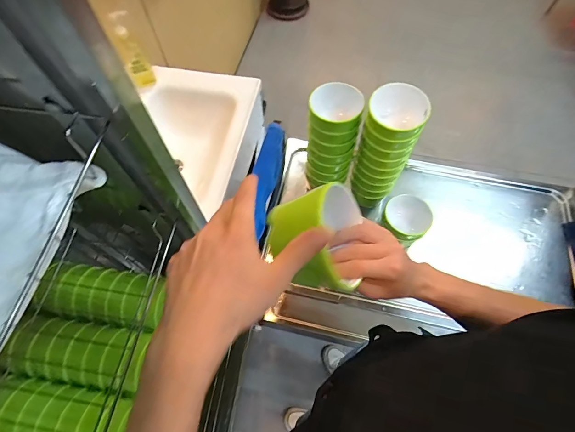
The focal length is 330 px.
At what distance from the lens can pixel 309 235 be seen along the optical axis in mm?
265

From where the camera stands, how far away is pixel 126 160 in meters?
0.423

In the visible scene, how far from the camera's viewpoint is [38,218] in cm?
32.7

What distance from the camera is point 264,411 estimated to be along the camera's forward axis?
127.0cm

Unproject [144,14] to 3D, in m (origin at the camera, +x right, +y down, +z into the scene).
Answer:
(-0.481, -0.677, 1.096)

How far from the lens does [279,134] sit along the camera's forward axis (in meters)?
0.795

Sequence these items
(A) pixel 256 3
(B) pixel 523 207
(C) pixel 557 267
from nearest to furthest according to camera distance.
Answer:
1. (C) pixel 557 267
2. (B) pixel 523 207
3. (A) pixel 256 3

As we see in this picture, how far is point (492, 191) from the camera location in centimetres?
85.1

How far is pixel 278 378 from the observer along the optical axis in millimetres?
1324

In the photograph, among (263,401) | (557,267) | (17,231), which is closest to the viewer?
(17,231)

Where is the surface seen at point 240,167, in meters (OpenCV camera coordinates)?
(-0.145, -0.151, 1.014)

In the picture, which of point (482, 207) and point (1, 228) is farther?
point (482, 207)

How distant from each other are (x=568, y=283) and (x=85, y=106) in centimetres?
97.9

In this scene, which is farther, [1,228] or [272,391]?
[272,391]

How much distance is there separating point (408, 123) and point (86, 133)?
0.542 meters

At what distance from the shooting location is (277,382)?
131.8cm

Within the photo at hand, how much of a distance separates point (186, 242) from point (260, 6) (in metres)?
2.256

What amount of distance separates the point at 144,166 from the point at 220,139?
63.0cm

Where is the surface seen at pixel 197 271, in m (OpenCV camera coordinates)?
(-0.065, 0.040, 0.235)

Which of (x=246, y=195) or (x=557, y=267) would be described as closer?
(x=246, y=195)

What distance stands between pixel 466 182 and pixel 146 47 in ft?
3.853

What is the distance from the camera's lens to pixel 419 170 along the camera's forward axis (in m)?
0.881

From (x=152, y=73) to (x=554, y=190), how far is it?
1184 mm
